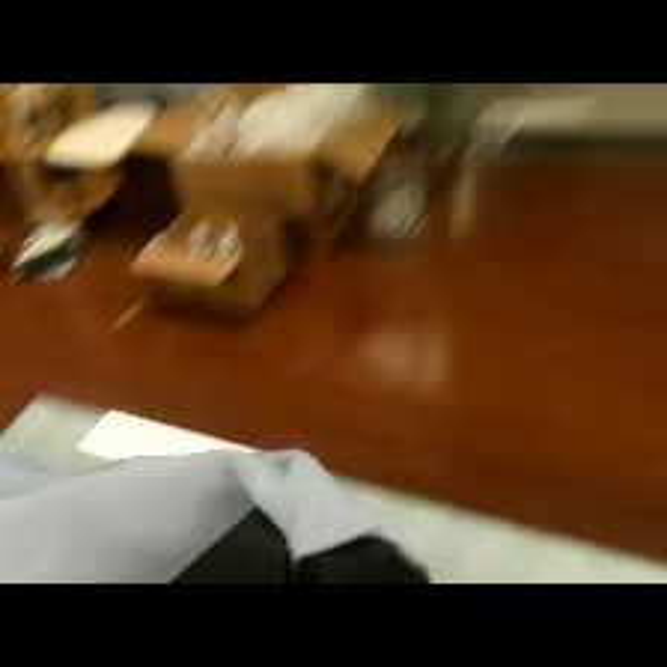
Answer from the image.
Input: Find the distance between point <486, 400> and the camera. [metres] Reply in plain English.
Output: The depth of point <486, 400> is 1.588 metres.
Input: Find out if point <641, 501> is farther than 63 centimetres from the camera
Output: Yes
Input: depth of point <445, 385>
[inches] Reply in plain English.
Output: The distance from the camera to point <445, 385> is 65.0 inches.
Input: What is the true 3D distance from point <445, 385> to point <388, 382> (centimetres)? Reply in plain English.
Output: The distance separating point <445, 385> and point <388, 382> is roughly 13.9 centimetres.
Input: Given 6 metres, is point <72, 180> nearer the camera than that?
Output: Yes
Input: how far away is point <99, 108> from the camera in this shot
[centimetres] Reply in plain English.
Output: The camera is separated from point <99, 108> by 247.1 centimetres.
